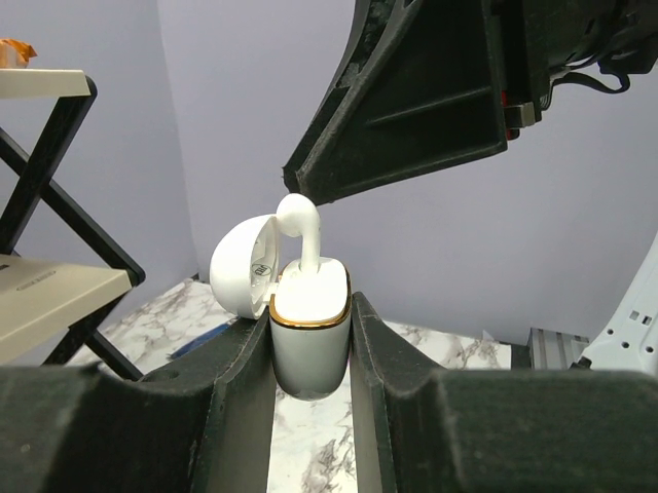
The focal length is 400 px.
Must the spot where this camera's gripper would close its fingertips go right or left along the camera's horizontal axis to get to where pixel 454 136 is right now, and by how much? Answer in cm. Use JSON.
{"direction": "right", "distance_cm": 5.6}

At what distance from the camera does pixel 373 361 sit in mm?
84

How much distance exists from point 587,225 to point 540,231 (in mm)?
67

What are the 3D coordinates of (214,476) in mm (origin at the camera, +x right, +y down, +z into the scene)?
(-19, 37, 66)

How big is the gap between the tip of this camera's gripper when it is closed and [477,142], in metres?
0.090

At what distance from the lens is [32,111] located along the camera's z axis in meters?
0.594

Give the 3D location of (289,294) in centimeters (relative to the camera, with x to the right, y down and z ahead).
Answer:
(-1.2, 1.2, 11.5)

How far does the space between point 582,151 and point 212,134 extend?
0.670m

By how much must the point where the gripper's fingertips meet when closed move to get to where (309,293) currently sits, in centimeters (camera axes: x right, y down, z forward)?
(0.0, -0.7, -3.3)

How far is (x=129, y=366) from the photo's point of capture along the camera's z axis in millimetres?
539

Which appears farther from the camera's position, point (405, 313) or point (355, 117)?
point (405, 313)

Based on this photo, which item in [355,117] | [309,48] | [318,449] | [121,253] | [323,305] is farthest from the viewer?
[309,48]

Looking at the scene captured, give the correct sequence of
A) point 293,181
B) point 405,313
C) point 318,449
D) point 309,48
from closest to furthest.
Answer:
point 293,181 < point 318,449 < point 309,48 < point 405,313

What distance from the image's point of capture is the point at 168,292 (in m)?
0.889

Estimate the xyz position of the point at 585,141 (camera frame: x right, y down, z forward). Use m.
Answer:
(0.370, -0.161, 0.581)

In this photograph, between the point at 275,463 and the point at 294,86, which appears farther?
the point at 294,86

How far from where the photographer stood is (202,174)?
0.879m

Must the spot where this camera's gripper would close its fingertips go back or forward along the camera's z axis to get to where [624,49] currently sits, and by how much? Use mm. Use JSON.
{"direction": "forward", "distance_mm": 53}

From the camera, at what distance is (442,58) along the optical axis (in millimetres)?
152

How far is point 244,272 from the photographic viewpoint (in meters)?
0.103

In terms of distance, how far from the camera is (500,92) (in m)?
0.149

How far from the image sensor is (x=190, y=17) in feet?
2.466

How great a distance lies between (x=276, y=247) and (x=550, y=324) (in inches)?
27.94

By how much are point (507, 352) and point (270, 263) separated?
0.651 meters

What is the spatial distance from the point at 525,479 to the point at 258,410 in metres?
0.083

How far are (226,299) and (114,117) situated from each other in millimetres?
755

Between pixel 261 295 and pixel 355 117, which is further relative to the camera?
pixel 355 117
